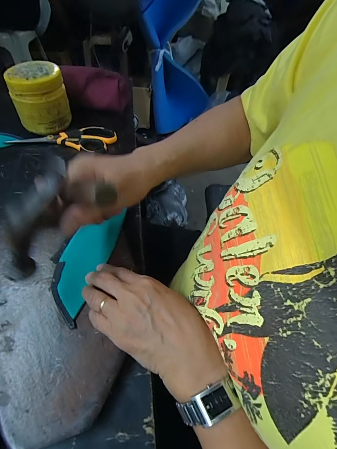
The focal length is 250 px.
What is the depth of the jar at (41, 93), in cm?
47.5
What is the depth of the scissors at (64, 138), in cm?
48.8
